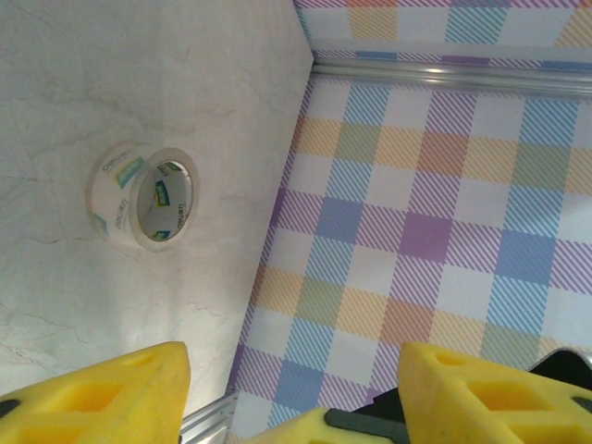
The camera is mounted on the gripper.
### Could you work out the distance between the surface at (380, 225) and the surface at (317, 354)?
a) 82 millimetres
b) 292 millimetres
c) 154 millimetres
b

### Camera-wise, the surface at (239, 84) or the surface at (437, 374), which is closer?
a) the surface at (437, 374)
b) the surface at (239, 84)
a

### What's the depth to the surface at (380, 225)?
a) 1072 millimetres
b) 747 millimetres
b

### Of the surface at (317, 354) and the surface at (117, 345), which is a longer way from the camera?
a) the surface at (317, 354)
b) the surface at (117, 345)
a

### What's the distance to the surface at (559, 110) from the camera position?
a) 244 millimetres
b) 1161 millimetres
c) 411 millimetres
d) 690 millimetres
d

### Camera-to-surface at (589, 267) range?
a) 628 millimetres
b) 431 millimetres
a

### What's the straight distance from the surface at (117, 345) over to the surface at (437, 374)?
a) 397 millimetres
b) 790 millimetres
a

